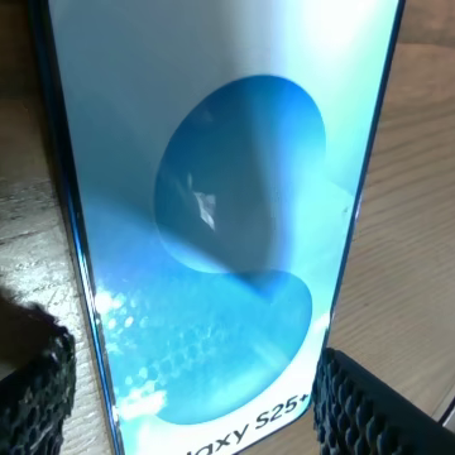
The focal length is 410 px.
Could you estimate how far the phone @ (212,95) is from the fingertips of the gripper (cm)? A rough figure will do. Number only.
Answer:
6
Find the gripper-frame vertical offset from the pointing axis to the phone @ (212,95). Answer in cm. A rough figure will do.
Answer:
up: 6
